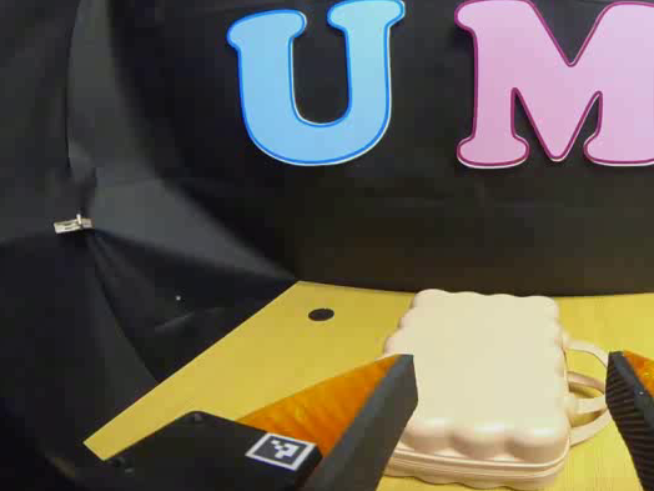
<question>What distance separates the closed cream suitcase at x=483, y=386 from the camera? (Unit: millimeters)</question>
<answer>356 mm</answer>
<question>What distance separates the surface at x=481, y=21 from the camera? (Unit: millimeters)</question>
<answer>476 mm</answer>
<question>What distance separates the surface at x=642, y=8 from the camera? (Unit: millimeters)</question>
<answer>353 mm</answer>
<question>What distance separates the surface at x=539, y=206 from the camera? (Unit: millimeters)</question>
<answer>586 mm</answer>
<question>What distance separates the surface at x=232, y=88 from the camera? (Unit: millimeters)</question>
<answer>699 mm</answer>
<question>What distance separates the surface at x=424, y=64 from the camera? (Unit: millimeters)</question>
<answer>546 mm</answer>
